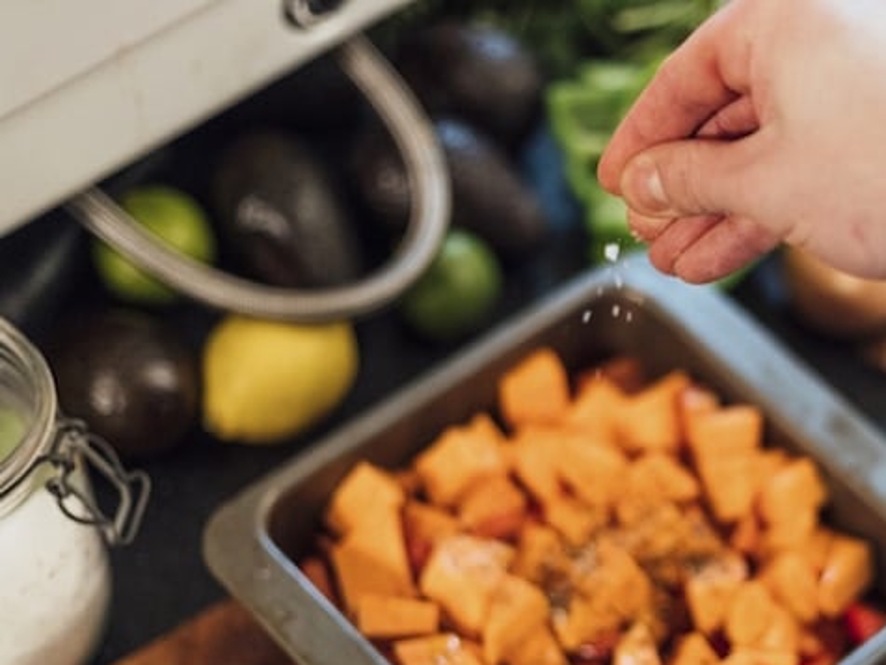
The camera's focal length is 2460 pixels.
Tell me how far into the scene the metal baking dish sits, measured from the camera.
902 mm
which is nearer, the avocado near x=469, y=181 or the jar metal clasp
The jar metal clasp
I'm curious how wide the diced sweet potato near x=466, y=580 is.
27 mm
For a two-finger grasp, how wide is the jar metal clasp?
26 mm
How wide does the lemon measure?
60 mm
